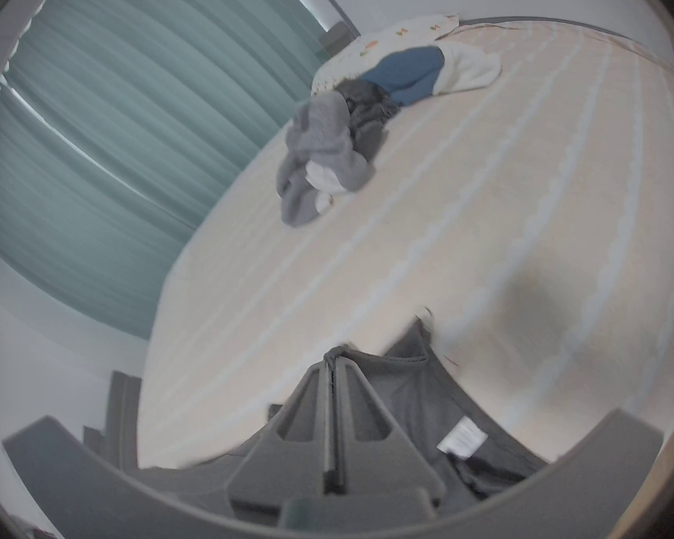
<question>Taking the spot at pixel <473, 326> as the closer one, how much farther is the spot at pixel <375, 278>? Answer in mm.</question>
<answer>72 mm</answer>
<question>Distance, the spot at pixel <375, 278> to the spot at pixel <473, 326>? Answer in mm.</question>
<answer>104 mm</answer>
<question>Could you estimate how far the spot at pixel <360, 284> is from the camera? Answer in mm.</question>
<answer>224 mm</answer>
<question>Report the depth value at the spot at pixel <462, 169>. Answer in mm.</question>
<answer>201 mm</answer>
